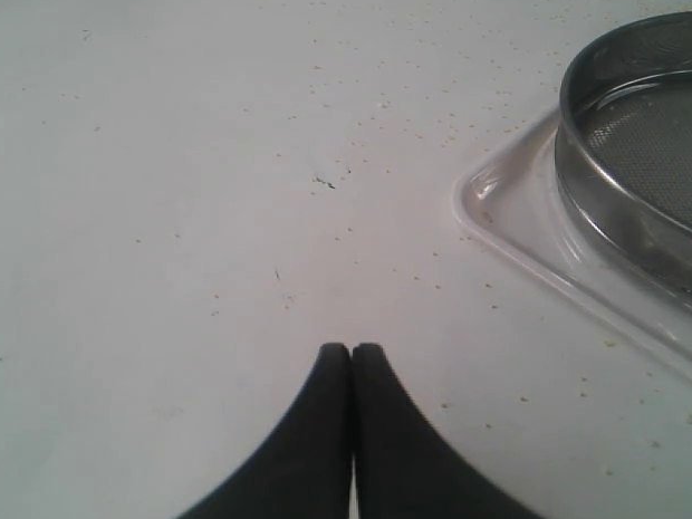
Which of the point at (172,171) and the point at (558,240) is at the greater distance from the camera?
the point at (172,171)
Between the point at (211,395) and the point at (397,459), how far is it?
17.2 centimetres
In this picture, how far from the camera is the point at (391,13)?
44.0 centimetres
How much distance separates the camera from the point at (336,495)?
6.8 centimetres
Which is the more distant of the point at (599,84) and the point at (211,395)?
the point at (599,84)
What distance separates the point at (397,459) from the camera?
7.5 centimetres
